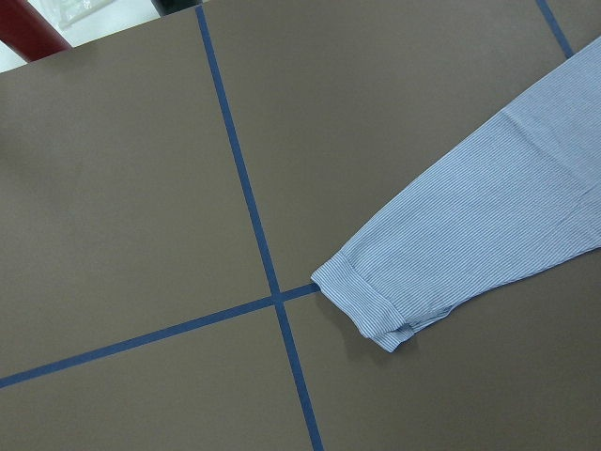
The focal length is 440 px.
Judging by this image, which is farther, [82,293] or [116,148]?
[116,148]

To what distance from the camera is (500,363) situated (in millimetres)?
430

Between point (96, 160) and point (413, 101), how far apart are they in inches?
15.21

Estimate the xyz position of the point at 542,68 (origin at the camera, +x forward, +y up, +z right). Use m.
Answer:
(0.498, 0.183, 0.276)

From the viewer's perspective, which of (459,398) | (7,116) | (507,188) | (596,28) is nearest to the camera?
(459,398)

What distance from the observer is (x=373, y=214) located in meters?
0.479

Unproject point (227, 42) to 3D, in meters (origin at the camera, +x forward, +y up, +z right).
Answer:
(0.552, 0.234, -0.092)

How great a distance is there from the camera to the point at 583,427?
40.9cm

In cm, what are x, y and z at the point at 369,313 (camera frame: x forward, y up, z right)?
(43.3, -8.4, 6.8)

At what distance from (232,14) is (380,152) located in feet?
0.880

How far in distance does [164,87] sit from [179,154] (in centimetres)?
9.4

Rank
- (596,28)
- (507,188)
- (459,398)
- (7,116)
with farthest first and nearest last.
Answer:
(7,116) → (596,28) → (507,188) → (459,398)

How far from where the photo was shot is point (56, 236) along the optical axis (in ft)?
1.687

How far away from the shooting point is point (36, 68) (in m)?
0.576

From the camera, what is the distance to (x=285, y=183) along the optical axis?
0.499 meters

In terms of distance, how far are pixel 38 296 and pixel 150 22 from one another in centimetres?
37.0

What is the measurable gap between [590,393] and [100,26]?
0.820 metres

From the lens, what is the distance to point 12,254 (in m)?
0.515

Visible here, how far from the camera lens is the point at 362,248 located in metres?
0.469

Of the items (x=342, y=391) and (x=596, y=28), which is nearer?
(x=342, y=391)

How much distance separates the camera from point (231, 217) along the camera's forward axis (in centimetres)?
49.6

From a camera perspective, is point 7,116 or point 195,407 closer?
point 195,407

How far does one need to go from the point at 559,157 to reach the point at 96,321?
53.6cm
